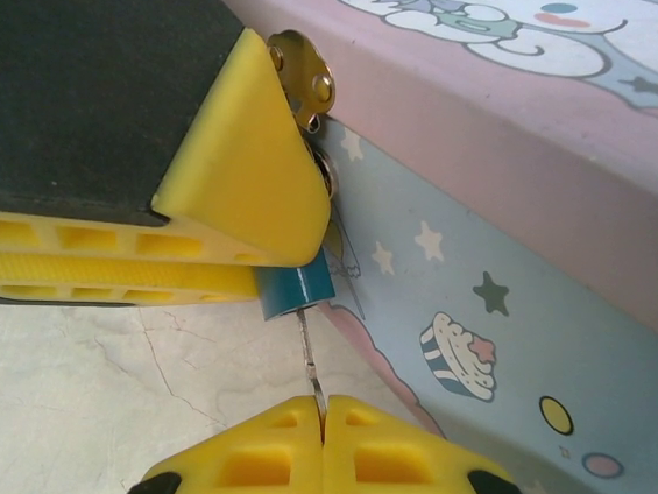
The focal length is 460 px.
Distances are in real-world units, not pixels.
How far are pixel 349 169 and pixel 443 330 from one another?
3.7 cm

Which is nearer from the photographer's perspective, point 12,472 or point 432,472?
point 432,472

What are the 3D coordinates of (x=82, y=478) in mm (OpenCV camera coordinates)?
(-85, 79, 152)

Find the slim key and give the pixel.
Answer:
(311, 359)

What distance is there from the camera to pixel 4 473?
6.16 inches

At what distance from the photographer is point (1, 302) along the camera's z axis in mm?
104

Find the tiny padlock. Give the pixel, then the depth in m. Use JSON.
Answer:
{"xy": [295, 289], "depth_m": 0.094}

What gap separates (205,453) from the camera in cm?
6.9

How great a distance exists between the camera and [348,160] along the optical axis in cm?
9.0

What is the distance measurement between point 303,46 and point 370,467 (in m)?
0.074

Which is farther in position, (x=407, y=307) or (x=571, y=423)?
(x=407, y=307)

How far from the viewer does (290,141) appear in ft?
0.260

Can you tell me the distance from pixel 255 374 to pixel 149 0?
129 mm

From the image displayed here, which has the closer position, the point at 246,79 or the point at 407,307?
the point at 246,79

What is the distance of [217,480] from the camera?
64 mm

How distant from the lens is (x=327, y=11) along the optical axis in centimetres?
8.0

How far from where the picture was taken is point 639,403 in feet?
0.207

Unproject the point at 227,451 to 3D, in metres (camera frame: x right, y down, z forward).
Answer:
(-0.016, 0.032, 0.070)

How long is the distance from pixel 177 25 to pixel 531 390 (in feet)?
0.269
